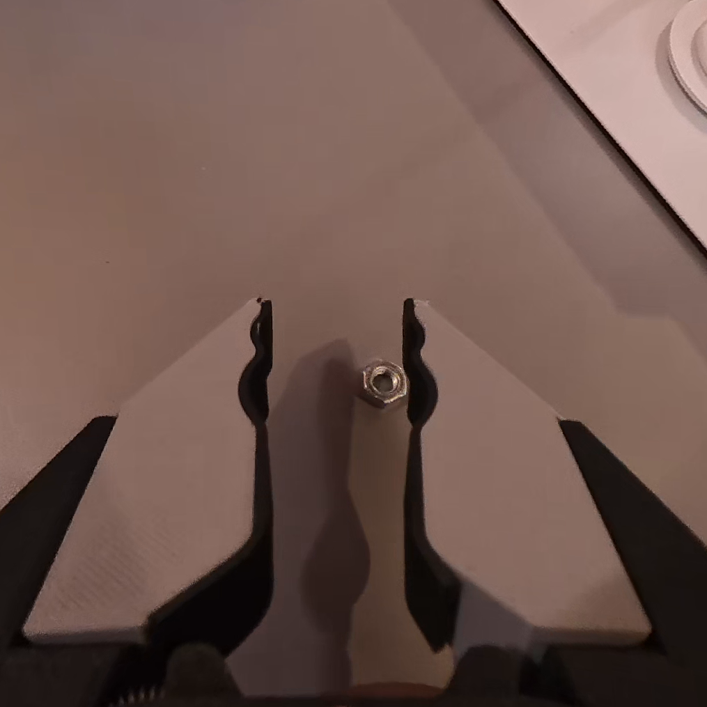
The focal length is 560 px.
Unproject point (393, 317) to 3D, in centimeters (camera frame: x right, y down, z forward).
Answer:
(1.3, -1.2, 19.3)

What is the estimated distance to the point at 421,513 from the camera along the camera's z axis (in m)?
0.077

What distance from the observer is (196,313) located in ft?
0.603

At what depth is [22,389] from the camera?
167 mm

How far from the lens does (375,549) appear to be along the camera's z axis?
0.166m

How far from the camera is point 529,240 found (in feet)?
0.697

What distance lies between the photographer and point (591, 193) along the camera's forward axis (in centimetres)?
22.4

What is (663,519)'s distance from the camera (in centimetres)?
7.7

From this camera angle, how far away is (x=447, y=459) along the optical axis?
0.086m

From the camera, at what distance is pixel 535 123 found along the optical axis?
0.233 m
